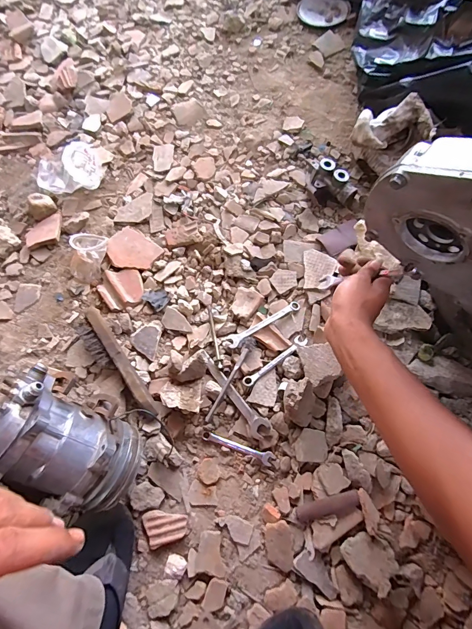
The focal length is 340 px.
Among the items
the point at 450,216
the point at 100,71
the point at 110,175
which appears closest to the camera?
the point at 450,216

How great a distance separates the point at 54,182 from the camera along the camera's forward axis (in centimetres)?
77.9

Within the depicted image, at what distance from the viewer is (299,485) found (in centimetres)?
56.4

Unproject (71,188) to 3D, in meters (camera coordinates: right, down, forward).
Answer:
(-0.359, -0.277, 0.758)

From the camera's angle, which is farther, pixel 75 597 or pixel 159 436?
pixel 159 436

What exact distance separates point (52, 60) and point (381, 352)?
1126 millimetres

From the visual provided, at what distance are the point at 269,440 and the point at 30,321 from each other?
0.513 meters

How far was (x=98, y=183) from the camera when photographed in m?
0.776

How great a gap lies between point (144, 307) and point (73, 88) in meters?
0.641

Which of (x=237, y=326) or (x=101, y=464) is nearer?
(x=101, y=464)

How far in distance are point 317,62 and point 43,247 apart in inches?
31.68

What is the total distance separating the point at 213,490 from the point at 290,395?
0.660ft

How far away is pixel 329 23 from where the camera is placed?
0.892 m

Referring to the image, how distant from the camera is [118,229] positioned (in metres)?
0.742

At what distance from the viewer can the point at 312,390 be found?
1.845 feet

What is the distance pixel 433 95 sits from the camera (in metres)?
0.637

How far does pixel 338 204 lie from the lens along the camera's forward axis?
0.730 meters

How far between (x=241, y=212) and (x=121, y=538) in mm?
623

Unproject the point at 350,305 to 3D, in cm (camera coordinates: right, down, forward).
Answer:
(13.4, -1.1, 39.9)

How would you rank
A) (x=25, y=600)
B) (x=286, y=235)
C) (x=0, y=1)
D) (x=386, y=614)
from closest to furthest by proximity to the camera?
(x=25, y=600), (x=386, y=614), (x=286, y=235), (x=0, y=1)

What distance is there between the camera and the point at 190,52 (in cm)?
90.7

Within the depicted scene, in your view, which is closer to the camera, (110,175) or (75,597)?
(75,597)

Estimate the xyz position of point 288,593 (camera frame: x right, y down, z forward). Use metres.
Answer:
(0.079, 0.417, 0.520)
